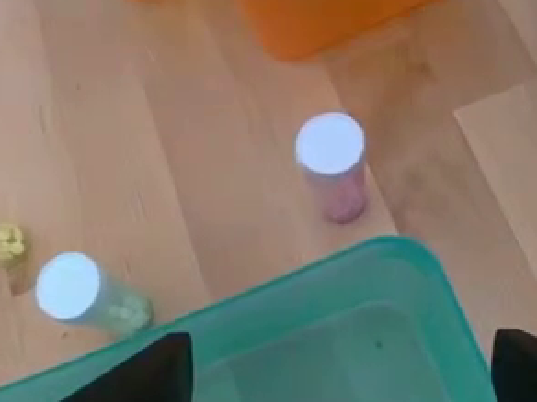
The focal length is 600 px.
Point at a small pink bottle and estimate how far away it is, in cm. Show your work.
Position in the image: (331, 138)
Edges: (302, 169), (363, 166)
Span in the image = sqrt((363 - 302)^2 + (169 - 166)^2) = 61 px
Real span: about 2.3 cm
Depth = focal length * real span / span in the image = 600 * 2.3 / 61 = 22.6 cm
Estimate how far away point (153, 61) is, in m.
0.326
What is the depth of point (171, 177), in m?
0.303
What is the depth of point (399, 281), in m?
0.264
